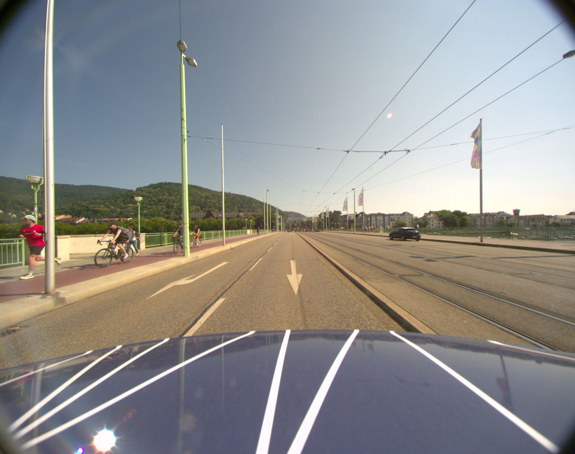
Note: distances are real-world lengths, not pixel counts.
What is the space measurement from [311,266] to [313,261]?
1092 mm

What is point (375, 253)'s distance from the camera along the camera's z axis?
10.9 m

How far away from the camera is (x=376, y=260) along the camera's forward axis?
902 centimetres

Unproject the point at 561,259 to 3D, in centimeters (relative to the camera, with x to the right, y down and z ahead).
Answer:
(1251, 140, 925)

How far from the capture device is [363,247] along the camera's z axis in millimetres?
14446

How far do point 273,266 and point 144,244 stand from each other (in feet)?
33.9

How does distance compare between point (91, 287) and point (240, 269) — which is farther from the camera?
point (240, 269)

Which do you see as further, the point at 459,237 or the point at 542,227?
the point at 459,237

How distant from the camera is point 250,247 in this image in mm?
17441

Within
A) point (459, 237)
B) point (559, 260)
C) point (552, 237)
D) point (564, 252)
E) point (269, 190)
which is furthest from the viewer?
point (269, 190)

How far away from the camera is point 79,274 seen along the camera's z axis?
7011 mm

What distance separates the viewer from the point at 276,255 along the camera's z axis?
471 inches

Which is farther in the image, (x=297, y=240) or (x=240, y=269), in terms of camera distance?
(x=297, y=240)

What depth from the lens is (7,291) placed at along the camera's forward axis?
5149mm

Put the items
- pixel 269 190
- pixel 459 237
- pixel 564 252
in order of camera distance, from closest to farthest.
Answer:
pixel 564 252, pixel 459 237, pixel 269 190

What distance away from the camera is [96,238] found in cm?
1145

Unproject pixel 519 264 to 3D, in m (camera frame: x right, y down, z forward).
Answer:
(9.39, 1.43, 8.21)

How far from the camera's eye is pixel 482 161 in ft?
52.9

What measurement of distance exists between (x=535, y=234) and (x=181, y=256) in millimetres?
26674

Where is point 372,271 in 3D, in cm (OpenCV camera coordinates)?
(288, 144, 695)

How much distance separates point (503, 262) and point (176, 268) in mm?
13952

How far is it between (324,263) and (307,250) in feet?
16.7

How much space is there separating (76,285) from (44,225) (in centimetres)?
215
